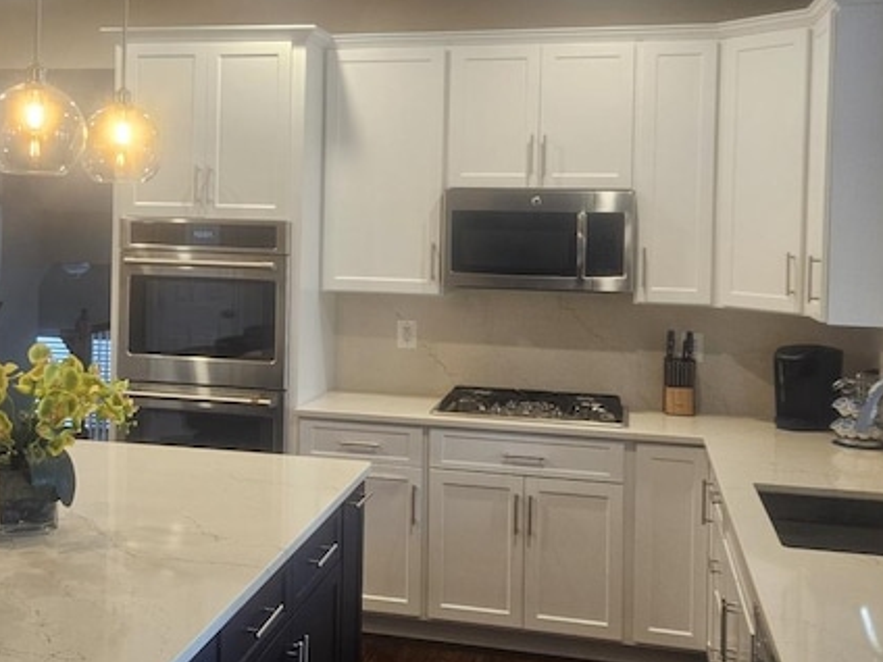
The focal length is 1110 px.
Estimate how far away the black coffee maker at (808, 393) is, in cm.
408.6
